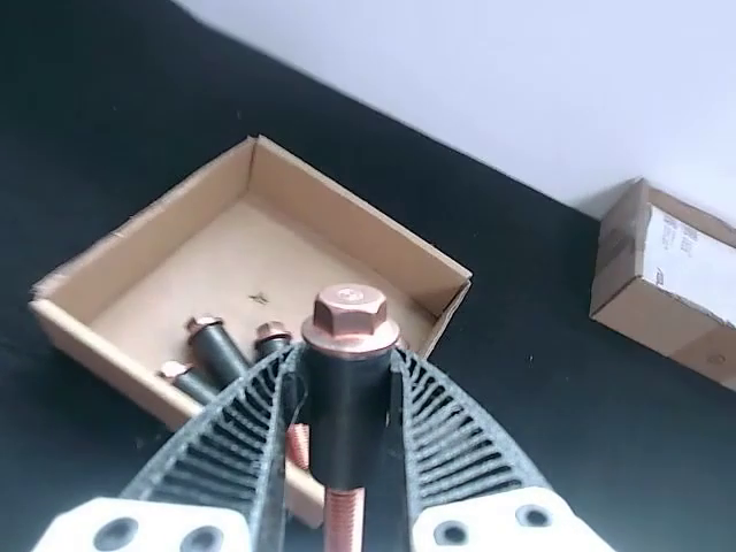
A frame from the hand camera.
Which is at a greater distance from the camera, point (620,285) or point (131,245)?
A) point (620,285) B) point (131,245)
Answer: A)
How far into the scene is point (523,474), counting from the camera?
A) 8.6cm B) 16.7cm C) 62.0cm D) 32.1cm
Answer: A)
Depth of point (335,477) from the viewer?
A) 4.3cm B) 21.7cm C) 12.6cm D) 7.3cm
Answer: C)
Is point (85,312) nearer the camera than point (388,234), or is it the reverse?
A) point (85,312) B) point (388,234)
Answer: A)
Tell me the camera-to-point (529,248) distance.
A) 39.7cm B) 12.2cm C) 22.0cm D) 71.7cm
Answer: A)
